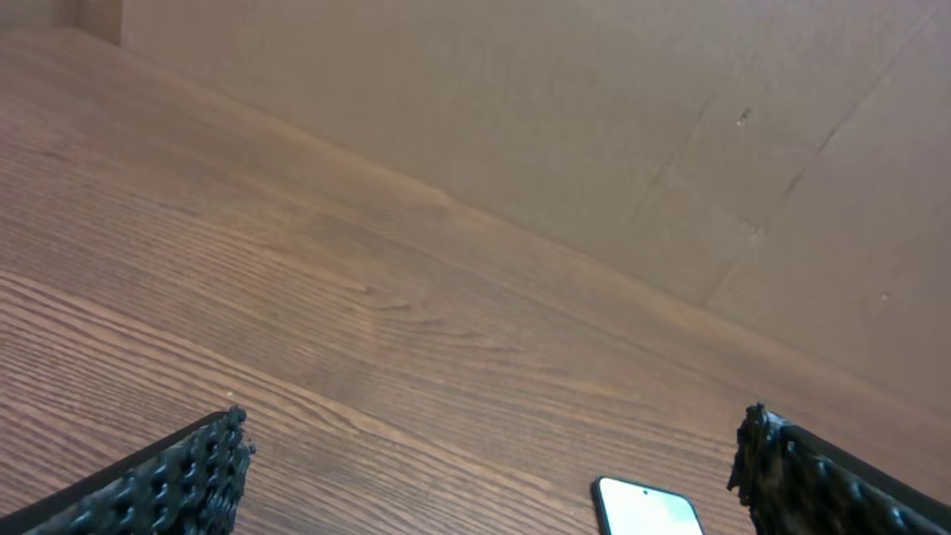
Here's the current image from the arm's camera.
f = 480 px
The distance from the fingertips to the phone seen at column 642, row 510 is 272 millimeters.
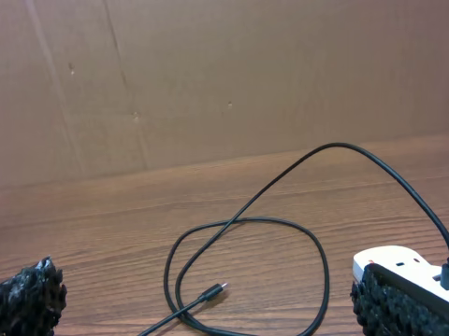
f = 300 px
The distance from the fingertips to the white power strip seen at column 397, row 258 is 275 millimeters.
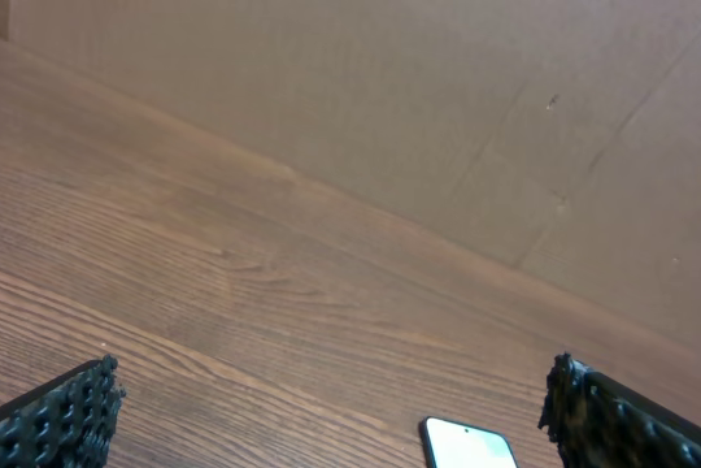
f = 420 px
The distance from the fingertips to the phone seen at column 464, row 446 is 271 millimeters.
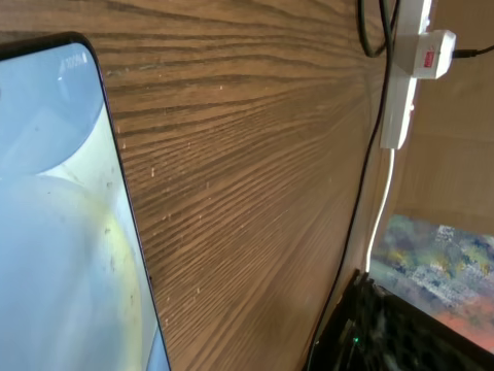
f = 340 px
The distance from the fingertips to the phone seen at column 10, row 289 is 48 millimeters.
